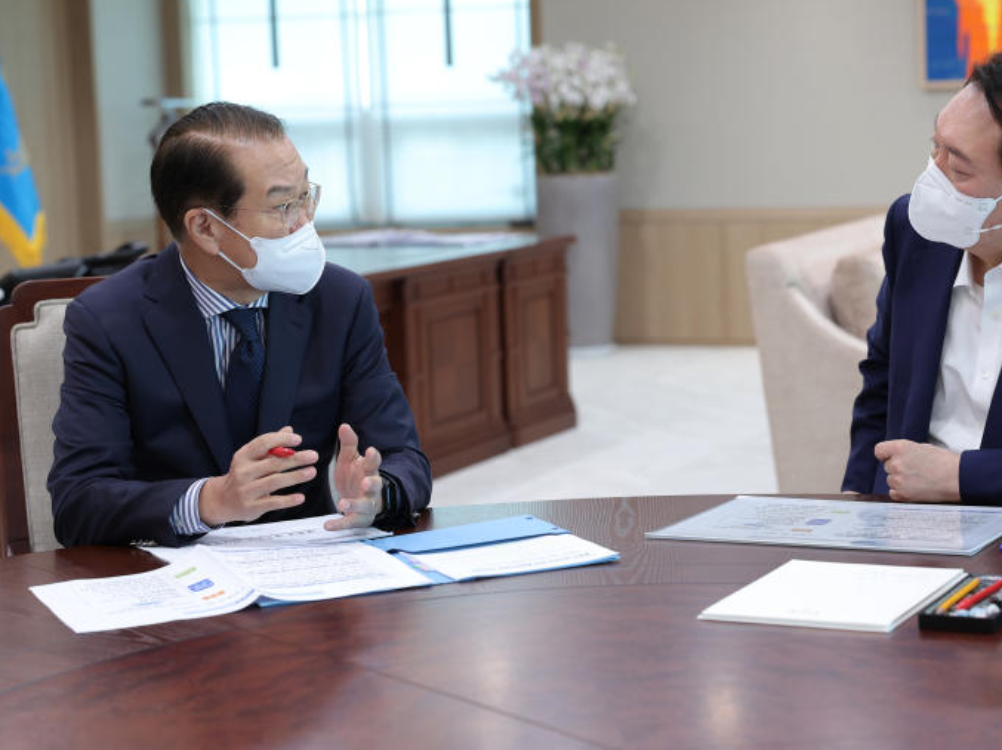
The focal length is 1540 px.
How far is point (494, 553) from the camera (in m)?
1.866
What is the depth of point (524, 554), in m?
1.760
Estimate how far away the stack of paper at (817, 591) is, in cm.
154.5
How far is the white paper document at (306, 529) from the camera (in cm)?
192.1
